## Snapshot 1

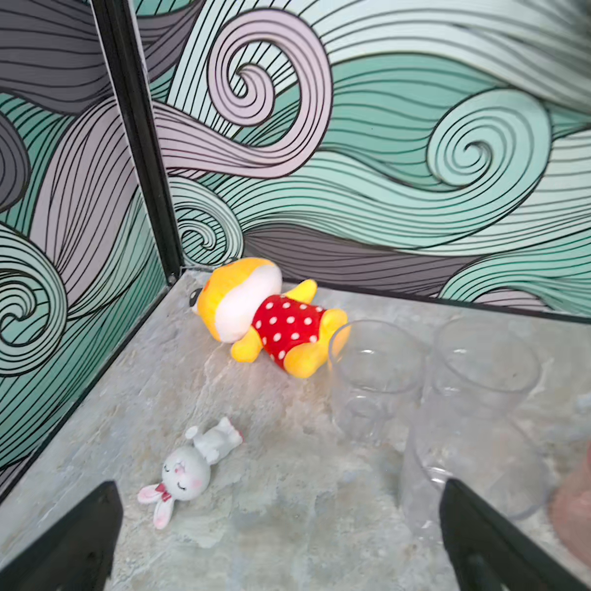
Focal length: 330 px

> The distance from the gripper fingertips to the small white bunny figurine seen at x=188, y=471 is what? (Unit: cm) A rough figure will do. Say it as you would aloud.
twenty-one centimetres
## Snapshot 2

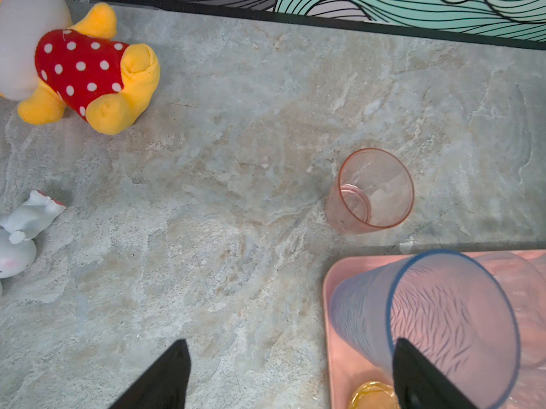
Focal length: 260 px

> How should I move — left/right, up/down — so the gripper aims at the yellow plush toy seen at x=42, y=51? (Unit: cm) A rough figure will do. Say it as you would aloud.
twenty-three centimetres left, nine centimetres up
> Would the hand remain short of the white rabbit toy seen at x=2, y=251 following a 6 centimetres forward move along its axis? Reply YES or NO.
YES
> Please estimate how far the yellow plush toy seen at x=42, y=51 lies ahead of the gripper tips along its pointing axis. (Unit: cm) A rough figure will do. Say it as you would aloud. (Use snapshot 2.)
twenty-two centimetres
